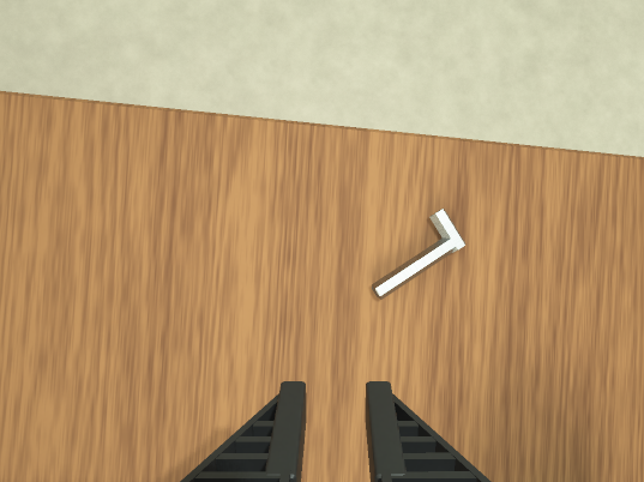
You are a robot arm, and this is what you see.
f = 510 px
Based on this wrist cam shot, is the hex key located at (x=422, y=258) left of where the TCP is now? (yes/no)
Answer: no
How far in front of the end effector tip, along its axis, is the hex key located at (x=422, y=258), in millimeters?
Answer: 105 millimeters
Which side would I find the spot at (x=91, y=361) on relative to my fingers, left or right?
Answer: left
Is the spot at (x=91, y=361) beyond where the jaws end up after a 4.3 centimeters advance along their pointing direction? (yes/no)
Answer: yes
